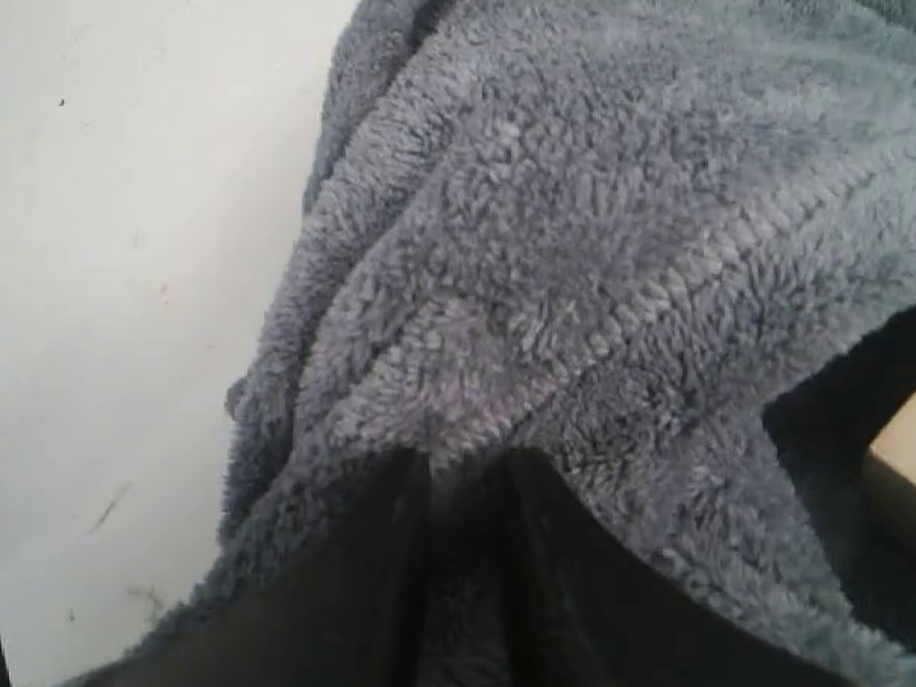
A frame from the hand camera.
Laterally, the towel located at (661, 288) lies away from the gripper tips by 31 millimetres right.
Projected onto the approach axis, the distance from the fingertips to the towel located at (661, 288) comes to 12 millimetres.
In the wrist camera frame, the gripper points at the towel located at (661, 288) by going up.
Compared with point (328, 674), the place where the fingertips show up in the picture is higher.
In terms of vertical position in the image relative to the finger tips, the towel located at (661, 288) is further up.
